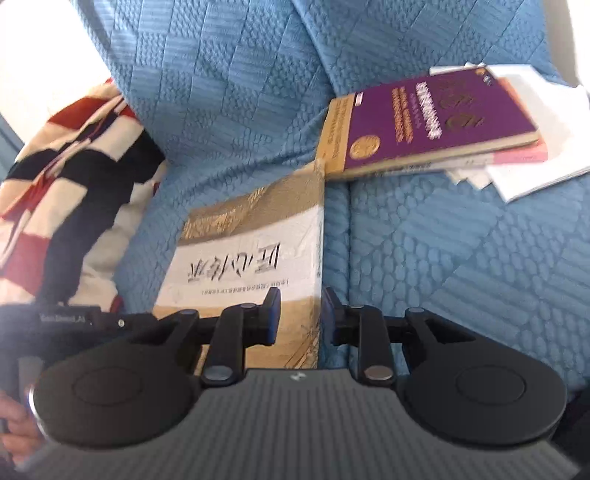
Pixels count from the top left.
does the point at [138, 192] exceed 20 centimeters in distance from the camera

Yes

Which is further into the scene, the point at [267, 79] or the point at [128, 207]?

point at [128, 207]

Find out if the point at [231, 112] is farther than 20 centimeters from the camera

Yes

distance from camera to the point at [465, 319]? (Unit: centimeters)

13.7

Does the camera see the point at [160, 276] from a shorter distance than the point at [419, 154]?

No

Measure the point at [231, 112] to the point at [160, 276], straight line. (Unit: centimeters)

24.1

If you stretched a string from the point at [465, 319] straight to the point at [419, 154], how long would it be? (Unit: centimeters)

13.5

